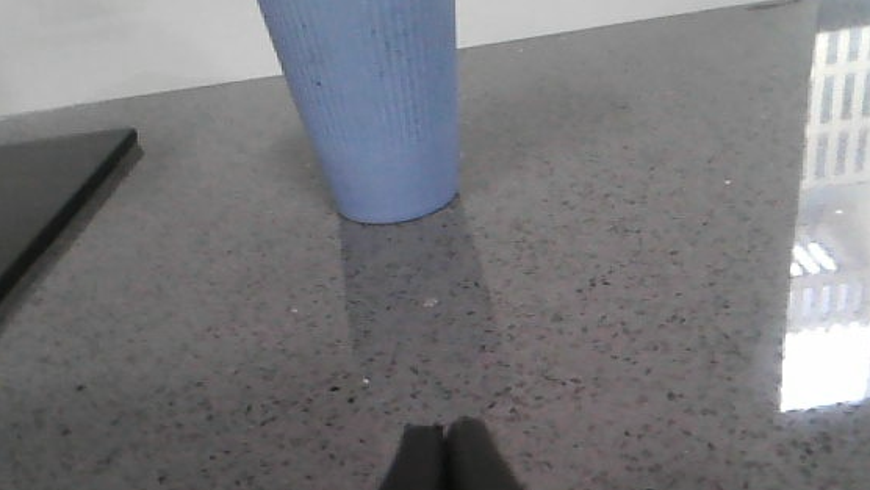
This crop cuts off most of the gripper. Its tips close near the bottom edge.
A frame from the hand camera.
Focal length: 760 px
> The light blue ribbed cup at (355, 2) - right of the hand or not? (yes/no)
no
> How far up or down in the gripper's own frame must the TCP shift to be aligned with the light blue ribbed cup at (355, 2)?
6.5 cm up
